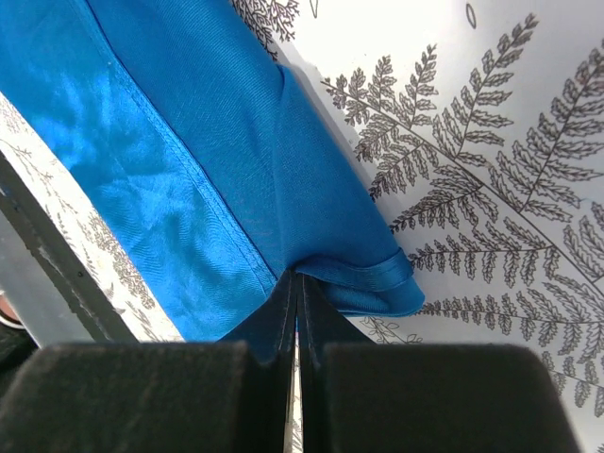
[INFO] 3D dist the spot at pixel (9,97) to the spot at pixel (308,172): 9 inches
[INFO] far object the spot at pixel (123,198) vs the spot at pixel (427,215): the spot at pixel (123,198)
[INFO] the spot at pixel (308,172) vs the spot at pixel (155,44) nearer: the spot at pixel (308,172)
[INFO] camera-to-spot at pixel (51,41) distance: 7 inches
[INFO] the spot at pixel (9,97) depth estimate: 9 inches
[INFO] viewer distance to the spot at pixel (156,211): 7 inches
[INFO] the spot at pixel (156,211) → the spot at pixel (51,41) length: 4 inches
